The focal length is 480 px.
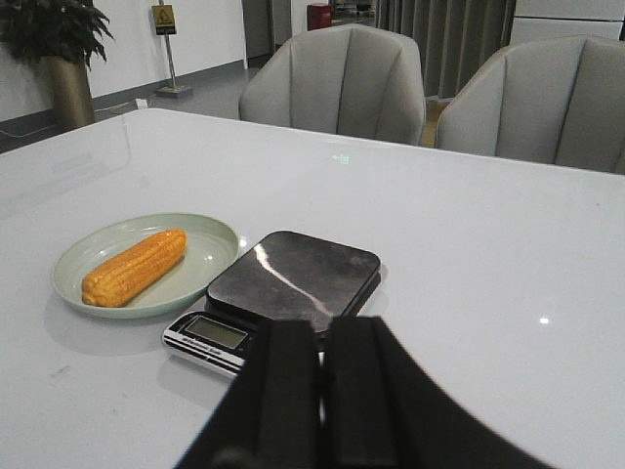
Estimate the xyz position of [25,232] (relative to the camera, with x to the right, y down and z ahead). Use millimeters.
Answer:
(-378, 12, 647)

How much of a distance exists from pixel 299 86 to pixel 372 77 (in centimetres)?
19.9

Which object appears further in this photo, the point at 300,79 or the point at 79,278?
the point at 300,79

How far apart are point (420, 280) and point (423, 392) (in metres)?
0.461

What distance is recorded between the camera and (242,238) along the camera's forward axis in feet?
2.021

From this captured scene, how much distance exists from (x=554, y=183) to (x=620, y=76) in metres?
0.400

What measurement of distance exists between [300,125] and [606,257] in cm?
87.9

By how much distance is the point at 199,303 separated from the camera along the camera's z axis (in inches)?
18.18

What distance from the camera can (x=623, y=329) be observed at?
45.7 centimetres

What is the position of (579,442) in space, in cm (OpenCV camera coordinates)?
(19.6, 15.9, 35.2)

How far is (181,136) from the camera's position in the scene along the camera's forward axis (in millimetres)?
997

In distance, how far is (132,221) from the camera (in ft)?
1.994

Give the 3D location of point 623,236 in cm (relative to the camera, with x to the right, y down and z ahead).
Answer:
(39.2, 1.7, 60.6)

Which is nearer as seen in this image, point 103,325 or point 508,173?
point 103,325

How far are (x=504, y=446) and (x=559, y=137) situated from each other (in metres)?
1.144

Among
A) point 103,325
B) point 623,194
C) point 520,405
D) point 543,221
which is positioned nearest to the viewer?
point 520,405

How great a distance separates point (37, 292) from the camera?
0.525 metres

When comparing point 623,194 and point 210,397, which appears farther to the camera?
point 623,194

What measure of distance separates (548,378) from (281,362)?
387 millimetres

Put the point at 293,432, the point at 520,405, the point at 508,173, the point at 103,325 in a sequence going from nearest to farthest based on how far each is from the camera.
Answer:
the point at 293,432, the point at 520,405, the point at 103,325, the point at 508,173

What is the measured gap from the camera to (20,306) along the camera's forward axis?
1.656 feet

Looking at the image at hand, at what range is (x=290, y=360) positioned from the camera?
0.095m

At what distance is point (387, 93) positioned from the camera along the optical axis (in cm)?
116.4
